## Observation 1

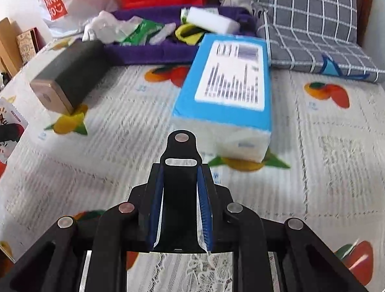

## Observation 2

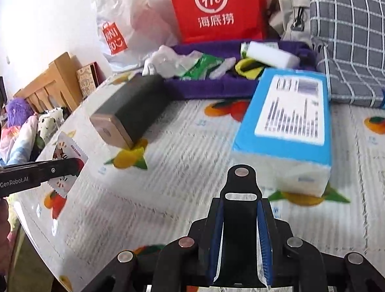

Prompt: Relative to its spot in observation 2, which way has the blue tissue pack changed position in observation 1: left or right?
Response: left

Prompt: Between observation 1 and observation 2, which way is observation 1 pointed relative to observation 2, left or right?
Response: right

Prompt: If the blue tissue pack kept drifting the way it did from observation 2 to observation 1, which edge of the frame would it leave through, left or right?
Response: left

